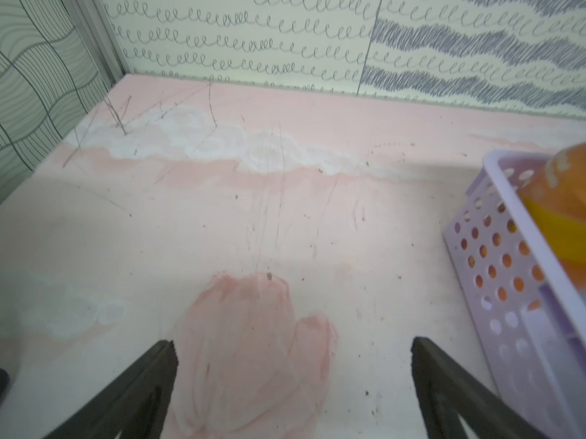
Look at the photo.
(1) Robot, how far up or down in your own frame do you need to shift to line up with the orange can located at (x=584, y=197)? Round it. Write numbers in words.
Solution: Four centimetres up.
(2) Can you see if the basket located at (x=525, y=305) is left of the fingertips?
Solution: No.
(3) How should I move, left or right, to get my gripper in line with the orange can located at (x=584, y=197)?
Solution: Right.
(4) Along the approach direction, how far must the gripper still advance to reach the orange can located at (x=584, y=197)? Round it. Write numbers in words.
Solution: Five centimetres.
